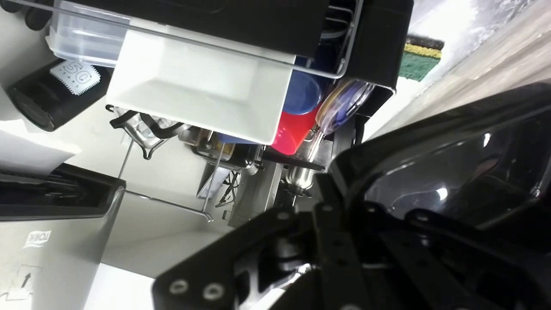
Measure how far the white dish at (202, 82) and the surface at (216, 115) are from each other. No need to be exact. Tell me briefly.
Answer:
Best guess: 42 millimetres.
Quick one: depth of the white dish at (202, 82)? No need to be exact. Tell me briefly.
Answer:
Roughly 340 millimetres.
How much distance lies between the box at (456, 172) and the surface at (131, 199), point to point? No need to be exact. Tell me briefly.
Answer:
Straight line: 878 millimetres.
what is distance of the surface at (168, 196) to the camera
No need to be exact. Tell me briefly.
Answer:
About 1161 millimetres.
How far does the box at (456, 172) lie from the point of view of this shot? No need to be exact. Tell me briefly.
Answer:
Depth: 176 millimetres.
